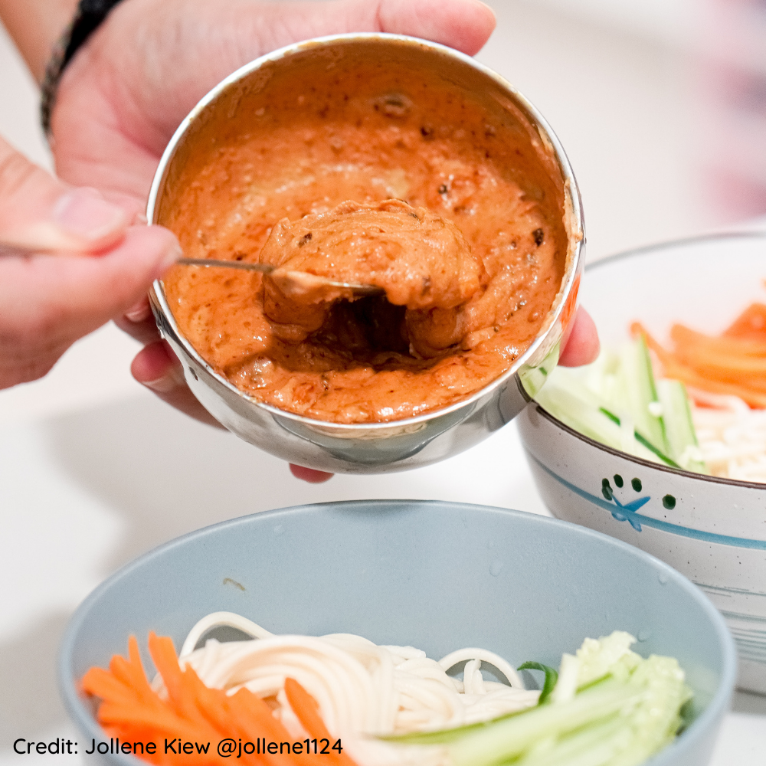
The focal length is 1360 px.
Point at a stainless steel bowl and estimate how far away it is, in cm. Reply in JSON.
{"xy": [401, 432], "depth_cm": 34.8}
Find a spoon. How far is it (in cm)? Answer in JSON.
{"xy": [290, 276], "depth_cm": 35.3}
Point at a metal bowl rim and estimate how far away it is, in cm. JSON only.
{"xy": [465, 60], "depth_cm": 37.5}
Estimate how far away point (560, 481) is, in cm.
40.3
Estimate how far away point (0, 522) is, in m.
0.468
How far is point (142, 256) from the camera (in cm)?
32.9
